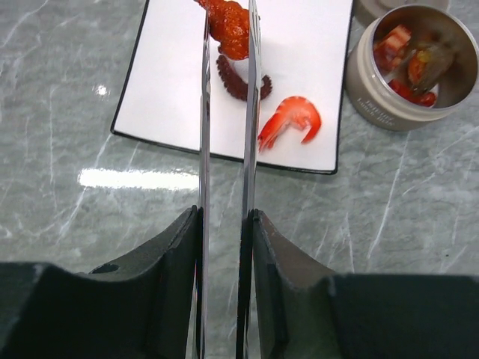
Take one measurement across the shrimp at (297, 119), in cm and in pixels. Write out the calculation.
Real span: about 5.7 cm
Opposite edges: (264, 125), (319, 116)
Span in pixels = sqrt((319 - 264)^2 + (125 - 116)^2) = 56 px
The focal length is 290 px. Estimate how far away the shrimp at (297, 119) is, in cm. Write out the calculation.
Distance from the camera = focal length * real span / span in pixels = 290 * 5.7 / 56 = 29.5 cm
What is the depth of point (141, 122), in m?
0.272
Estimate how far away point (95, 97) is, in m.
0.293
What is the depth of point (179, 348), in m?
0.089
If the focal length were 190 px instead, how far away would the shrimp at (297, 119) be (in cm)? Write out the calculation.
Distance from the camera = focal length * real span / span in pixels = 190 * 5.7 / 56 = 19.3 cm
